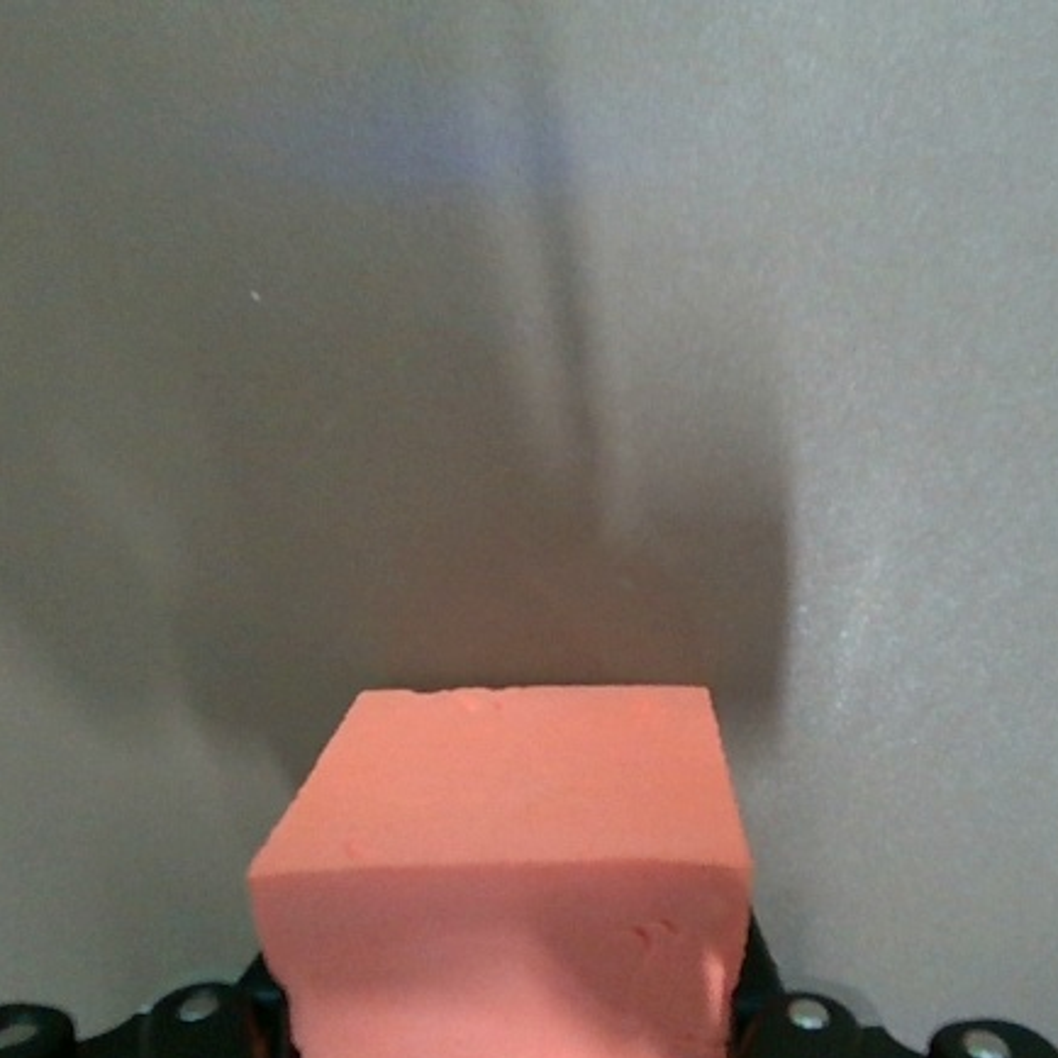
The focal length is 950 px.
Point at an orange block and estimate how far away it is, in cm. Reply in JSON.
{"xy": [503, 876], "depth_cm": 10.9}
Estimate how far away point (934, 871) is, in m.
0.18
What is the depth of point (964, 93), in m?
0.14
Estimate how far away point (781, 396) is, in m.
0.15
